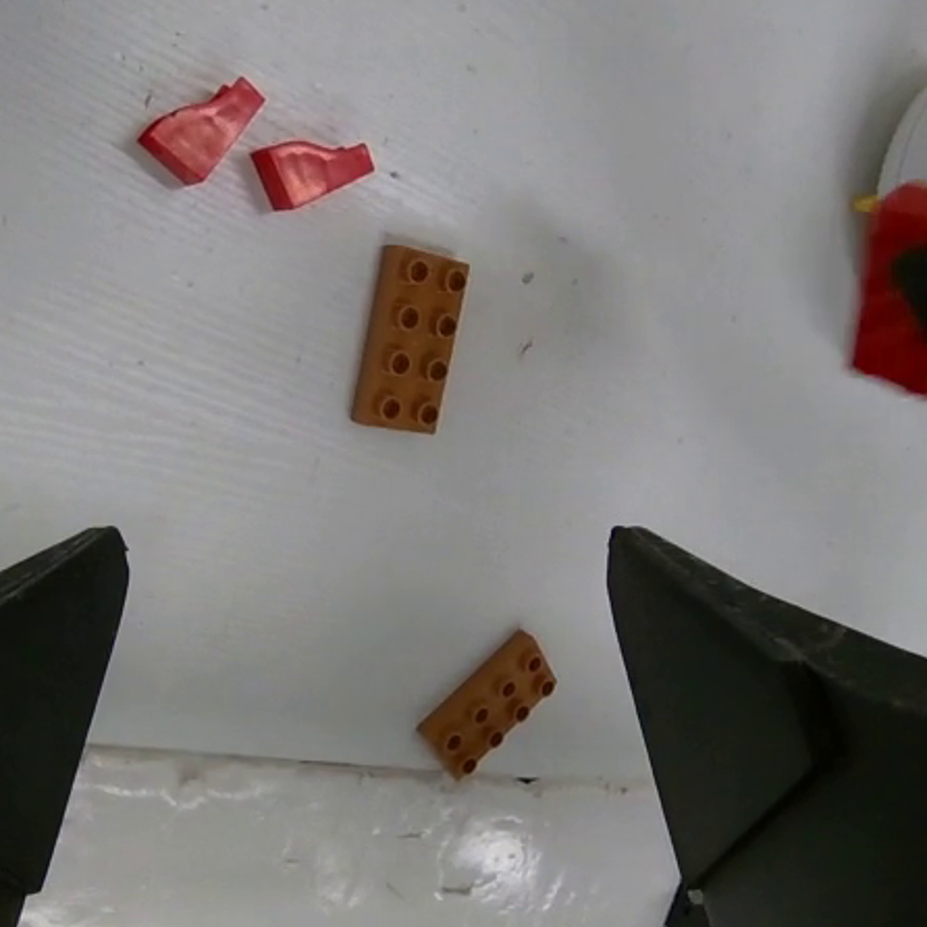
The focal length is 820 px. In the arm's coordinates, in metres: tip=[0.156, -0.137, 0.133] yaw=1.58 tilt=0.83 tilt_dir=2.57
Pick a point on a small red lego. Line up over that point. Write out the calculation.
Small red lego: at (190, 138)
Where the gripper would land: (163, 432)
Gap right in the image ≈ 0.009 m
Gap up in the image ≈ 0.087 m
Image right, in the arm's axes = (cos(yaw), sin(yaw)) = (cos(1.58), sin(1.58)) = (-0.009, 1.000)
Image up, in the arm's axes = (-sin(yaw), cos(yaw)) = (-1.000, -0.009)
Move = gap right × image right + gap up × image up = 0.009 × (-0.009, 1.000) + 0.087 × (-1.000, -0.009) = (-0.087, 0.008) m
Target = tip + move = (0.156, -0.137) + (-0.087, 0.008) = (0.069, -0.129) m
Length of the move = √((-0.087)² + 0.008²) = 0.087 m
Already lined up (within 0.02 m)? 0.087 ≥ 0.02, so no
